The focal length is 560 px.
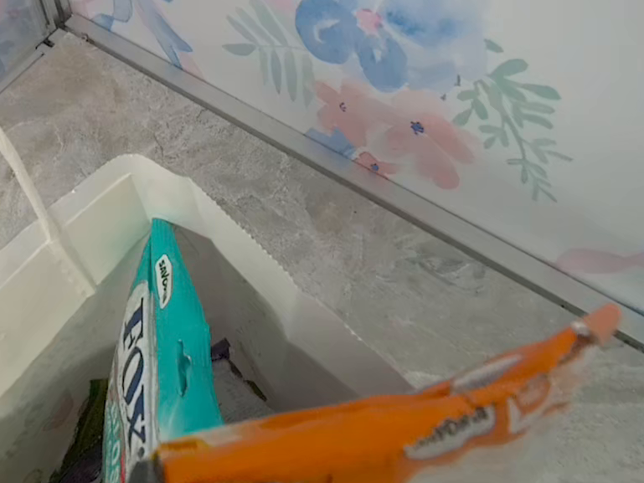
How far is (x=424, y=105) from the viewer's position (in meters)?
0.488

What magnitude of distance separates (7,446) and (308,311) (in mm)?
154

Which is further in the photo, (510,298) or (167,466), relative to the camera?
(510,298)

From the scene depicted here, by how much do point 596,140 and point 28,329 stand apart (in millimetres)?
390

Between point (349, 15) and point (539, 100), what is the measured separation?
0.479ft

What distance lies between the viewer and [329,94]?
0.527 metres

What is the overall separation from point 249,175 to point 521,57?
0.237 m

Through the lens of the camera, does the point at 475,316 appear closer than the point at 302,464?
No

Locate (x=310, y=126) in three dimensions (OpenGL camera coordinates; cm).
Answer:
(-1.6, 10.8, -57.0)

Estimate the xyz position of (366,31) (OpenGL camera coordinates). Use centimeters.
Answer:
(3.2, 15.8, -45.9)

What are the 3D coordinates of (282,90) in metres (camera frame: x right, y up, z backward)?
(-0.042, 0.140, -0.554)

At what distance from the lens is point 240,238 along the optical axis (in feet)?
0.707

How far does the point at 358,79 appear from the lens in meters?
0.499

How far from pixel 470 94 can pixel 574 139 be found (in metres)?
0.072

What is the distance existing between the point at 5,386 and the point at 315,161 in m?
0.393

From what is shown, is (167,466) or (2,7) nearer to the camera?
(167,466)

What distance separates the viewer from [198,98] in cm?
58.6

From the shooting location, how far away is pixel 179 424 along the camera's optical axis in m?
0.184

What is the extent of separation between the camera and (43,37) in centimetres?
61.9

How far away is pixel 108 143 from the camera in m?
0.531

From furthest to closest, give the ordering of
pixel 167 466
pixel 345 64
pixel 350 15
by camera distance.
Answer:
pixel 345 64
pixel 350 15
pixel 167 466

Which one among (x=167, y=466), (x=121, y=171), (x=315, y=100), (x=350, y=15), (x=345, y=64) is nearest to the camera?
(x=167, y=466)

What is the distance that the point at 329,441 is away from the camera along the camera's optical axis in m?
0.099
